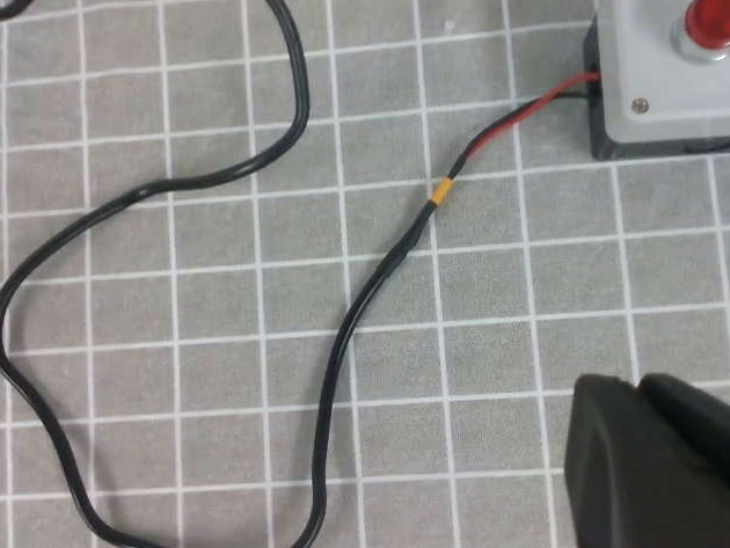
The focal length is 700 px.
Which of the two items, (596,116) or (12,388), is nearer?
(596,116)

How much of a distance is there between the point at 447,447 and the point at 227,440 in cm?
11.7

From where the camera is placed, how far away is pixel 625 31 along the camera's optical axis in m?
0.313

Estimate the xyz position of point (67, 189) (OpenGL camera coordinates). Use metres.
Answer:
(-0.170, 0.048, -0.404)

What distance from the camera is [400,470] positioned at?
0.364 meters

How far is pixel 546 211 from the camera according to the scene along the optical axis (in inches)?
14.67

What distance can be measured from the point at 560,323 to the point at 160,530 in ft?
0.777

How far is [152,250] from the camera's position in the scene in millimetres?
393

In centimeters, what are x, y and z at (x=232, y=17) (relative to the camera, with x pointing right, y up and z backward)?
(-7.6, 14.7, -40.6)

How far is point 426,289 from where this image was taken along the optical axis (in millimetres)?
374

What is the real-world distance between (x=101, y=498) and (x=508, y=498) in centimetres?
21.6

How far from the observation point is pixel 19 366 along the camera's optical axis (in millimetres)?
394

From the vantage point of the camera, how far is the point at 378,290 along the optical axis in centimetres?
37.4

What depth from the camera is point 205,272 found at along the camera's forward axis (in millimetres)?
389

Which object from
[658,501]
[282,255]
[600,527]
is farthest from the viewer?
[282,255]

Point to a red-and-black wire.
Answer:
[439,192]

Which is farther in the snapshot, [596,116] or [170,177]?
[170,177]

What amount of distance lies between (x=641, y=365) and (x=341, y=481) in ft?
0.538
